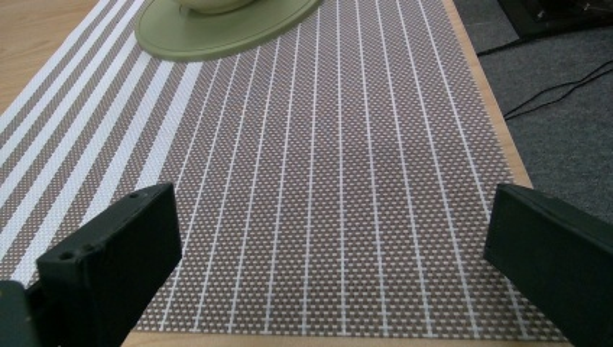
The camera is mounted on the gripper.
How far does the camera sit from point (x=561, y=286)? Around 66 millimetres.
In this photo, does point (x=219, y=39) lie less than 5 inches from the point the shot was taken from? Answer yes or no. No
